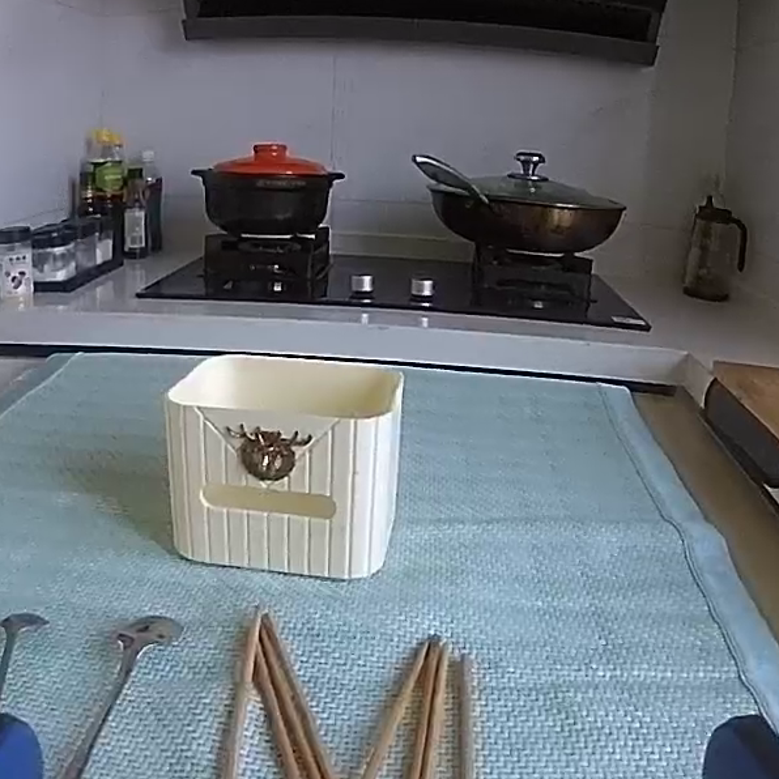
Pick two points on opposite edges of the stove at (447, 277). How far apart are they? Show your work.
Physical size: about 70.9 cm
Edges: (193, 261), (613, 289)
Size in pixels = sqrt((613 - 193)^2 + (289 - 261)^2) = 421 px
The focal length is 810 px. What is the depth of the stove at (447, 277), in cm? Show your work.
Depth = focal length * physical size / size in pixels = 810 * 70.9 / 421 = 136.4 cm
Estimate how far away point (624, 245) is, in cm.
148.9
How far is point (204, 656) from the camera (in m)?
0.48
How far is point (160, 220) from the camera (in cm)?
150.9
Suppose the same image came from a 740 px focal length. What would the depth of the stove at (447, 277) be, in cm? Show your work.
Depth = focal length * physical size / size in pixels = 740 * 70.9 / 421 = 124.6 cm
